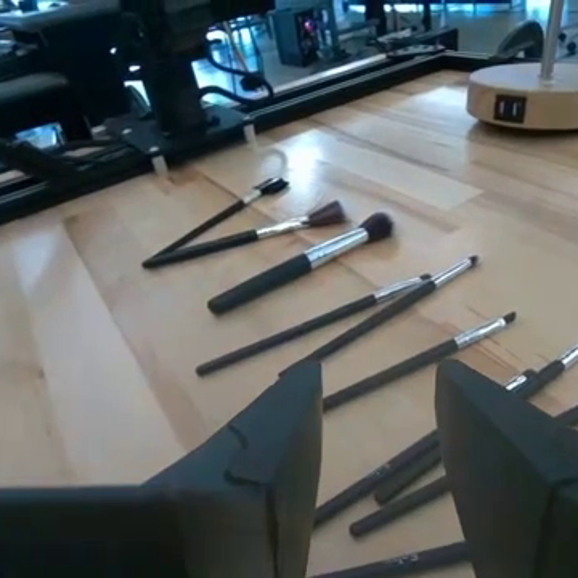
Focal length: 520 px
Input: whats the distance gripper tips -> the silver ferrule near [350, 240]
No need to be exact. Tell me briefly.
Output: The silver ferrule near [350, 240] is 243 mm away.
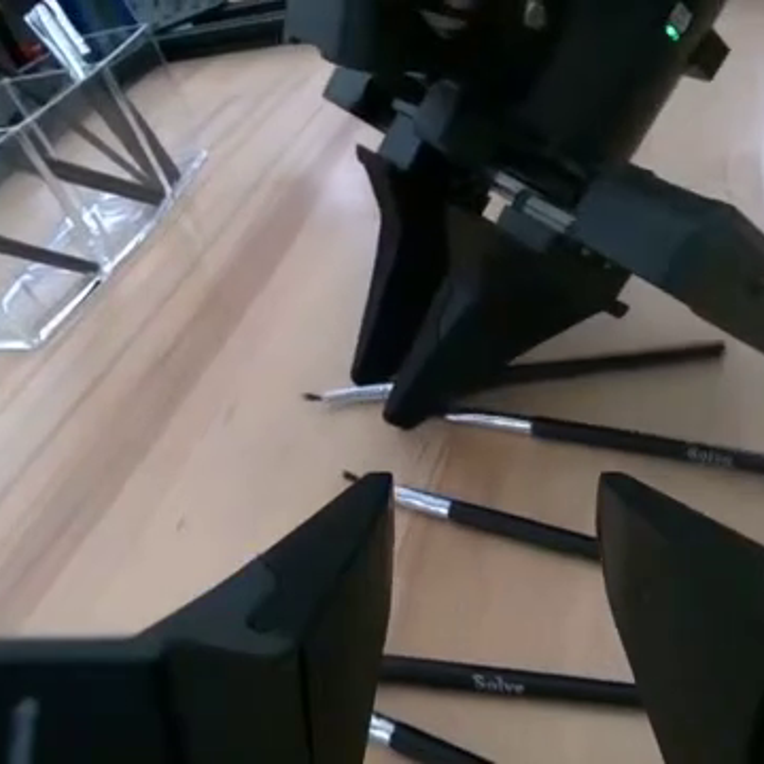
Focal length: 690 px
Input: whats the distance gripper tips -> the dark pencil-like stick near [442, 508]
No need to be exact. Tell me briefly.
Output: The dark pencil-like stick near [442, 508] is 92 mm away.
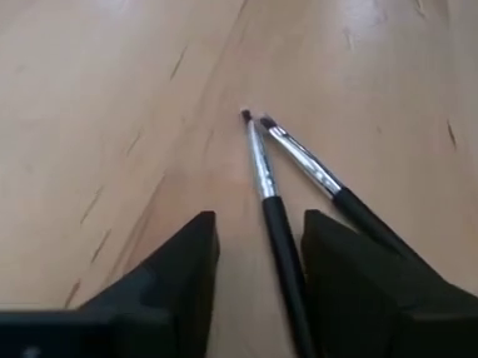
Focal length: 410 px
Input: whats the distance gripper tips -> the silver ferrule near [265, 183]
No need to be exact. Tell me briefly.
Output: The silver ferrule near [265, 183] is 21 mm away.
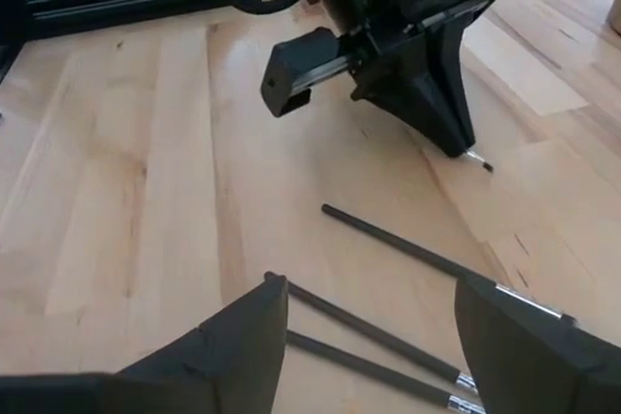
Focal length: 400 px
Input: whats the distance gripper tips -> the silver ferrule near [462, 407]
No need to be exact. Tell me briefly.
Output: The silver ferrule near [462, 407] is 86 mm away.
